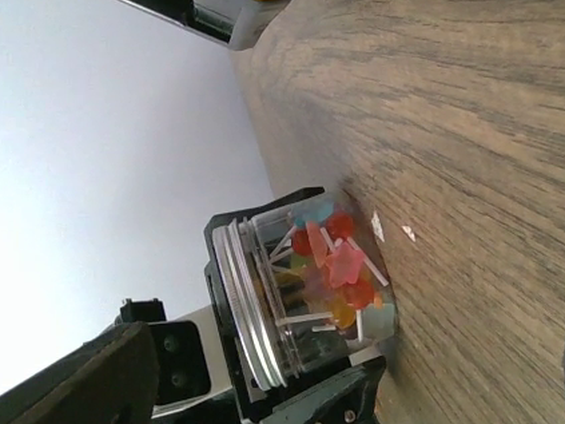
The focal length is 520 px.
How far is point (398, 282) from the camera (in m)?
0.223
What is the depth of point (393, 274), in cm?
22.6
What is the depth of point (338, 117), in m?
0.228
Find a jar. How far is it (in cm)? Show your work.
Location: (306, 284)
Endpoints: (281, 207), (330, 361)
Span in the image = √((330 - 281)² + (361 - 207)²) = 162 px
Actual span ≈ 7.7 cm
Depth = focal length · actual span / span in the image = 520 · 7.7 / 162 = 24.7 cm
